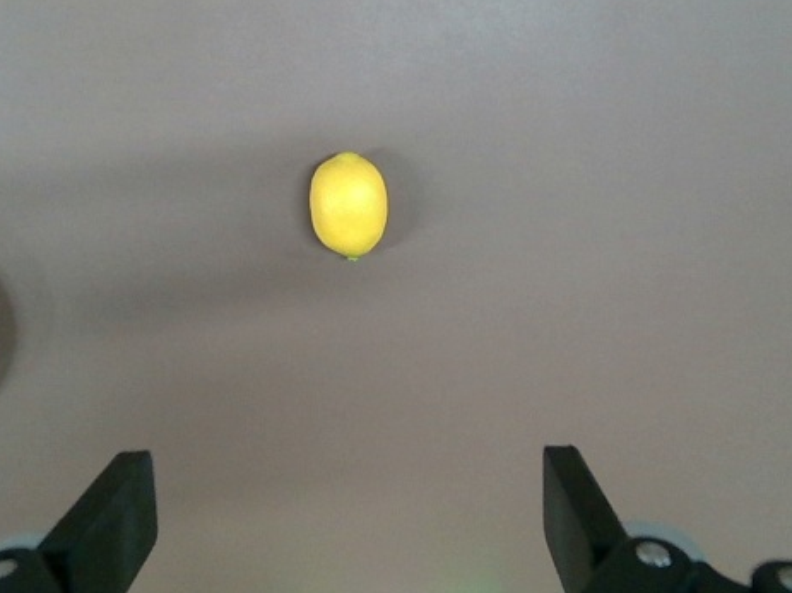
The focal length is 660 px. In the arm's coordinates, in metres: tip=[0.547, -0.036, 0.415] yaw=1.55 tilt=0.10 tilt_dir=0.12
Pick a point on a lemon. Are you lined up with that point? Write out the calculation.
Lemon: pixel (346, 187)
Going straight down, the gripper lands at: (369, 187)
Gap right in the picture ≈ -0.019 m
Gap up in the picture ≈ 0.001 m
Picture right, in the arm's axes = (cos(yaw), sin(yaw)) = (cos(1.55), sin(1.55)) = (0.021, 1.000)
Picture up, in the arm's axes = (-sin(yaw), cos(yaw)) = (-1.000, 0.021)
Move = gap right × picture right + gap up × picture up = -0.019 × (0.021, 1.000) + 0.001 × (-1.000, 0.021) = (-0.001, -0.019) m
Target = tip + move = (0.547, -0.036) + (-0.001, -0.019) = (0.546, -0.055) m
Distance to move = √((-0.001)² + (-0.019)²) = 0.019 m
Lined up (within 0.02 m)? 0.019 < 0.02, so yes
